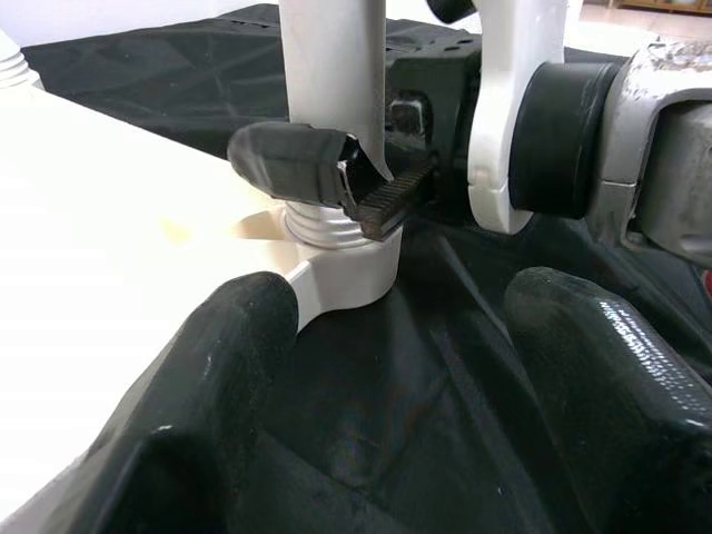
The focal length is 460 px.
The distance from the surface at x=650, y=218 to the surface at x=305, y=460 is 0.120m.
Of the pair the surface at x=368, y=333 and the surface at x=650, y=218, the one farther out is the surface at x=368, y=333.
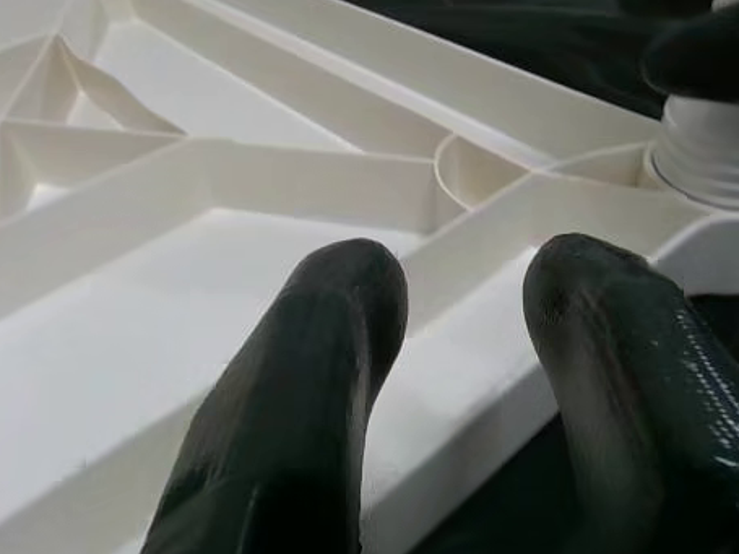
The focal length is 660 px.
The distance from the surface at x=465, y=507 to the surface at x=291, y=238 is 0.108m.
Of the pair the surface at x=47, y=62 and the surface at x=345, y=348, the one farther out is the surface at x=47, y=62.
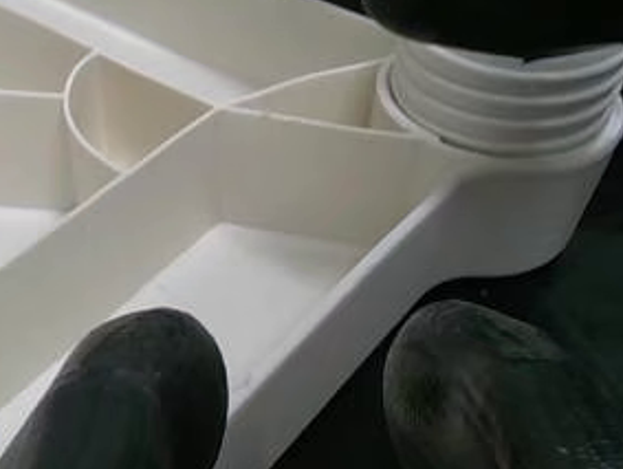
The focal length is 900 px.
The distance from the surface at x=430, y=406 to the surface at x=227, y=159 is 0.108m.
Of the pair the surface at x=201, y=1 and the surface at x=419, y=426, the one farther out is the surface at x=201, y=1.
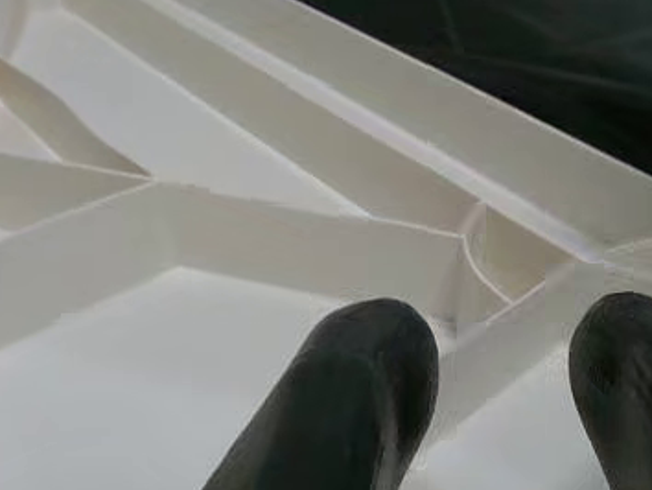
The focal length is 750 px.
The distance from the surface at x=69, y=354 to the surface at x=481, y=133 is 0.139m.
Of the pair the surface at x=43, y=109 and the surface at x=32, y=314, the one farther out is the surface at x=43, y=109.
